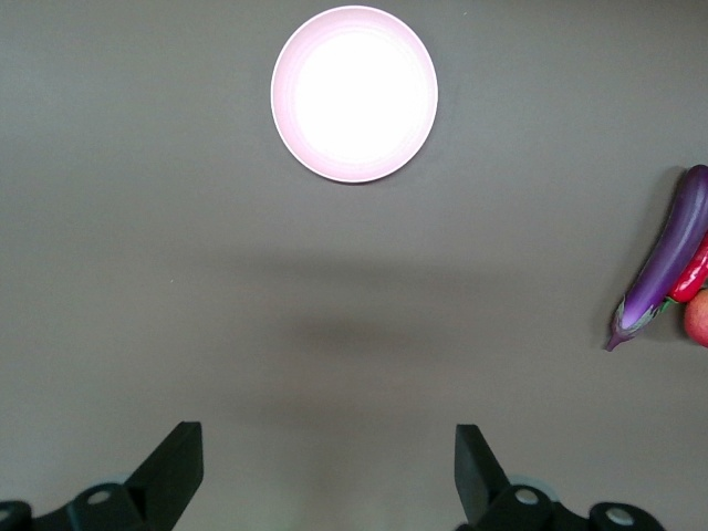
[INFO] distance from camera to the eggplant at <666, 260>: 52.7 centimeters.
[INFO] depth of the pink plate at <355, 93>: 52.1 centimeters.
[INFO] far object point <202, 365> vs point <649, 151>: Point <202, 365>.
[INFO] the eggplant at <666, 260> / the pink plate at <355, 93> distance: 43.6 centimeters.
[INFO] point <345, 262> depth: 57.1 centimeters.
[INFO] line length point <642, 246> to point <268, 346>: 51.4 centimeters.
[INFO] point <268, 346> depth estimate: 60.0 centimeters.
